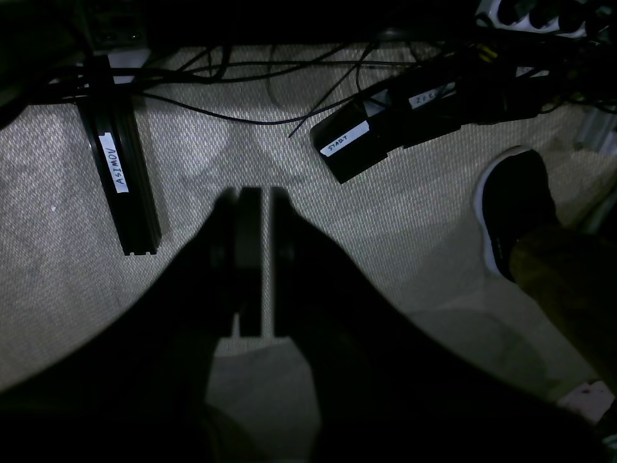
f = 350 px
What is the distance between the spot at (546, 344) and the dark shoe at pixel (511, 205), measured point to point? Give it in centimetres.
57.9
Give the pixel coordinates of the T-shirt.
no T-shirt in this image
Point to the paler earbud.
paler earbud not visible
Please give distance of the spot at (72, 180) from the spot at (318, 174). Give it in centimetres.
39.1
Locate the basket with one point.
not visible
Need depth of the spot at (274, 164) from the camera. Give it in centimetres.
58.4
